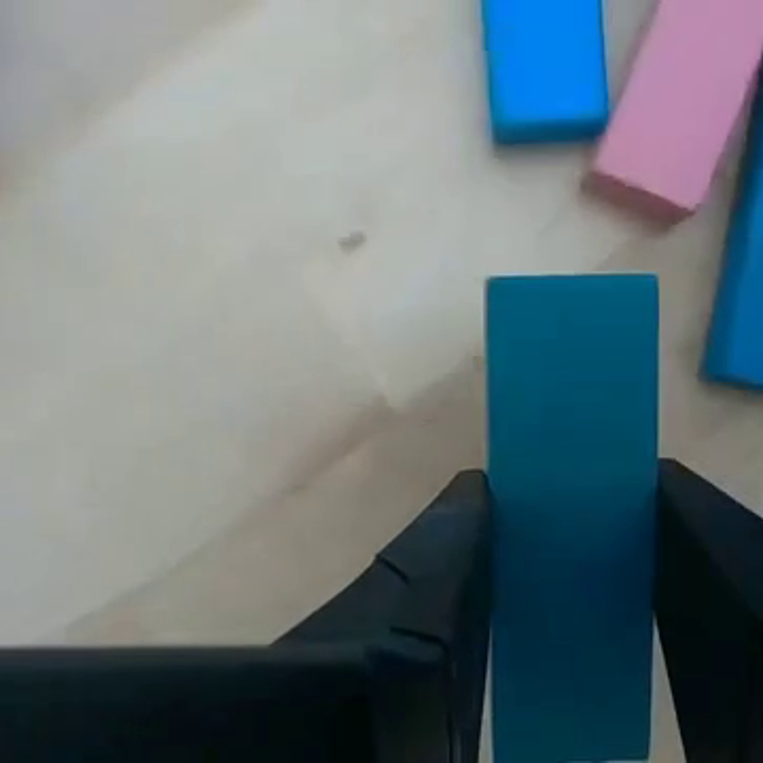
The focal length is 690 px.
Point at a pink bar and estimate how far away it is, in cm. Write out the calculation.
Pixel: (696, 64)
Edge pixels: (632, 73), (736, 115)
Span in pixels = sqrt((736 - 632)**2 + (115 - 73)**2) = 112 px
True span ~ 2.4 cm
Depth = focal length * true span / span in pixels = 690 * 2.4 / 112 = 14.8 cm
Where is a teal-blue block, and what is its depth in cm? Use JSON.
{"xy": [569, 321], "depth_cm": 9.6}
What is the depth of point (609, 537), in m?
0.096
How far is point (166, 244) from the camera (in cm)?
15.6
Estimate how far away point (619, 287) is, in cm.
9.5
